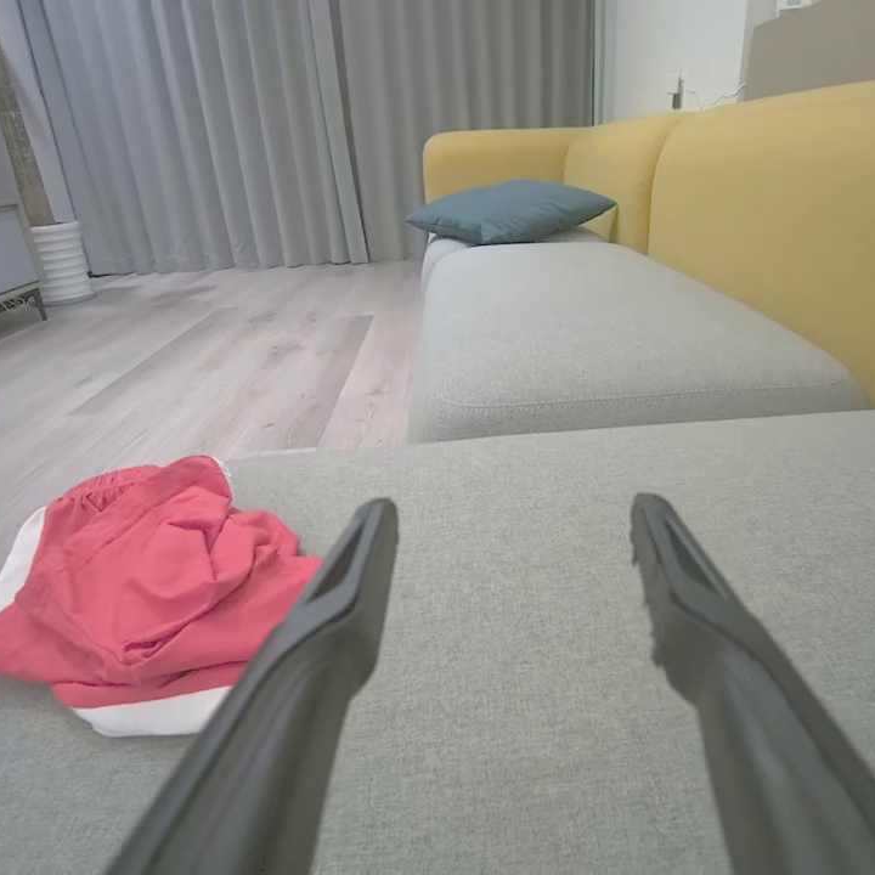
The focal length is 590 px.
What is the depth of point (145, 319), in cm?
253.3
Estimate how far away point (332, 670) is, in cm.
7.5
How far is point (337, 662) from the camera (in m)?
0.08
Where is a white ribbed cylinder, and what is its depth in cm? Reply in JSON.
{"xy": [58, 244], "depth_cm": 274.3}
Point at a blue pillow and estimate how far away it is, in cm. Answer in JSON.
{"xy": [518, 210], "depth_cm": 168.0}
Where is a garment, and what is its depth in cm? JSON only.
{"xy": [151, 581], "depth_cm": 27.5}
